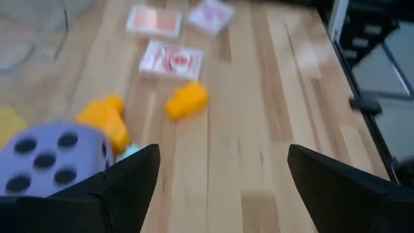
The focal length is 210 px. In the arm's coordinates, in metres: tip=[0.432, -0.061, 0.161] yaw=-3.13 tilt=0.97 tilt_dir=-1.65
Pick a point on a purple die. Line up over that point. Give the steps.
Purple die: pixel (49, 159)
Spot straight below the gripper: (199, 216)
Error right in the picture ≈ -0.139 m
Error up in the picture ≈ 0.027 m
Picture right, in the arm's axes = (cos(yaw), sin(yaw)) = (cos(-3.13), sin(-3.13)) = (-1.000, -0.012)
Picture up, in the arm's axes = (-sin(yaw), cos(yaw)) = (0.012, -1.000)
Move = error right × picture right + error up × picture up = -0.139 × (-1.000, -0.012) + 0.027 × (0.012, -1.000) = (0.139, -0.025) m
Goal = tip + move = (0.432, -0.061) + (0.139, -0.025) = (0.571, -0.086) m
Distance to move = √(0.139² + (-0.025)²) = 0.141 m
Lined up before moving (within 0.02 m)? 0.141 ≥ 0.02, so no
